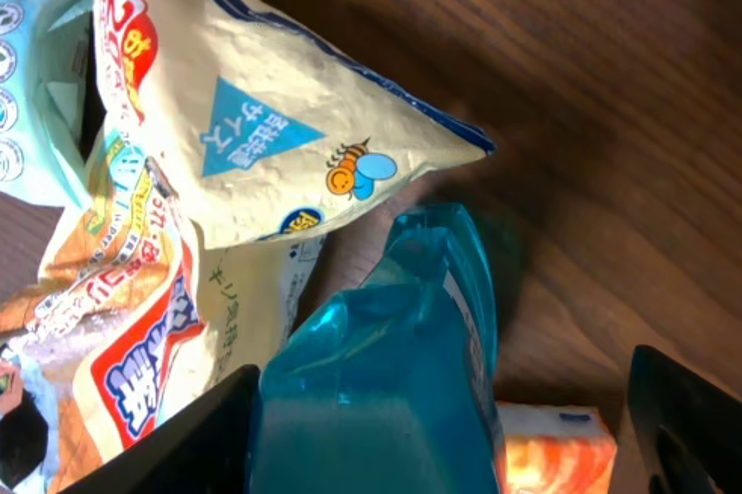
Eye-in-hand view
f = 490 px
To bring the teal packet at (23, 47) to the middle of the view, should the image content be dragged left or right?
right
Hit the teal packet at (23, 47) sideways toward the farthest side edge of the frame. Which way is that, left or right?
right
